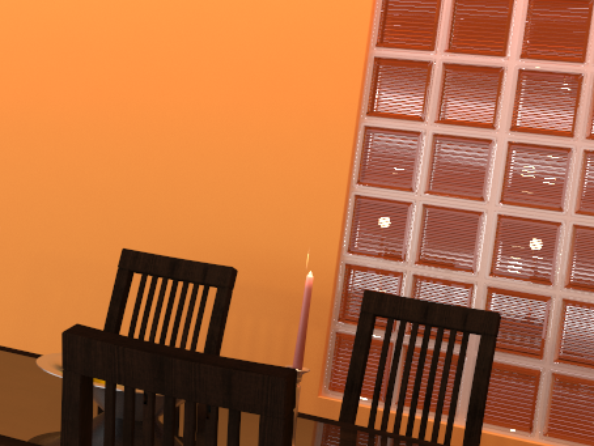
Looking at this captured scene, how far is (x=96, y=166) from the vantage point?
3.21m

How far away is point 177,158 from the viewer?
3121 mm

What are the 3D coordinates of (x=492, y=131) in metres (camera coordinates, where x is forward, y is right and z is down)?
(2.84, 0.47, -0.22)

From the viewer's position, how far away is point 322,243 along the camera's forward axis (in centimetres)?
297

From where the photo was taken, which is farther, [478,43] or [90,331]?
[478,43]

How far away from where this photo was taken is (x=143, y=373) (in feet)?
4.18

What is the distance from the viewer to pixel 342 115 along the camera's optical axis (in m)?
2.96

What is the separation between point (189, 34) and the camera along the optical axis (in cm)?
312

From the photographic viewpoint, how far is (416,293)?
291 cm

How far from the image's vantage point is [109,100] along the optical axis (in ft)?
10.5

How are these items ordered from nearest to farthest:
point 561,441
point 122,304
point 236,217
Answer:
point 122,304
point 561,441
point 236,217

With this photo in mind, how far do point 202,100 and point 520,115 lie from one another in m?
0.84

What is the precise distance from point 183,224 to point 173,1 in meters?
0.61

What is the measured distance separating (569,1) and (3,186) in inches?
64.5

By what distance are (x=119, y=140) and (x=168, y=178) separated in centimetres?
19

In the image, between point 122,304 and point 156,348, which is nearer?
point 156,348

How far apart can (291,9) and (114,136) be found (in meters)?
0.61

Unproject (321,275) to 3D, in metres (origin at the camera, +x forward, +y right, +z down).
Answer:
(2.97, 0.06, 0.13)

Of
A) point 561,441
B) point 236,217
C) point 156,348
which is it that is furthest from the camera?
point 236,217

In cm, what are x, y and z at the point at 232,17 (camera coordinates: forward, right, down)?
(307, -17, -55)

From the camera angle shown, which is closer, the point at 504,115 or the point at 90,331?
the point at 90,331

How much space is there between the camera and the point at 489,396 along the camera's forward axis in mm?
2837

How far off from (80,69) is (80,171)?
0.29 m
